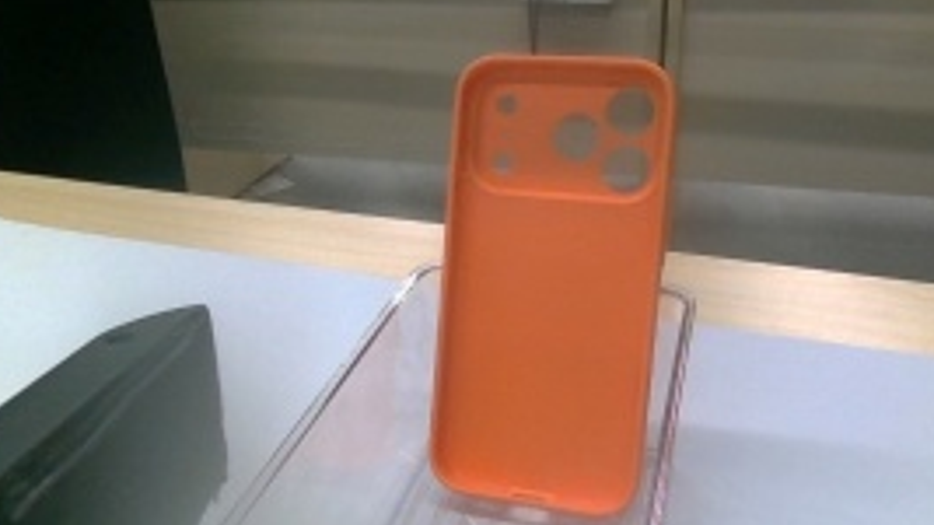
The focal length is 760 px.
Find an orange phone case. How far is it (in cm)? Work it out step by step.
Pixel: (564, 120)
Edges: (535, 502), (569, 59)
Size in pixels = sqrt((569 - 535)^2 + (502 - 59)^2) = 444 px
Physical size: about 15.3 cm
Depth = focal length * physical size / size in pixels = 760 * 15.3 / 444 = 26.2 cm
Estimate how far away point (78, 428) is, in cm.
6.5
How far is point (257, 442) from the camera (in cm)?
30.6
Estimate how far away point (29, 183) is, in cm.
59.3
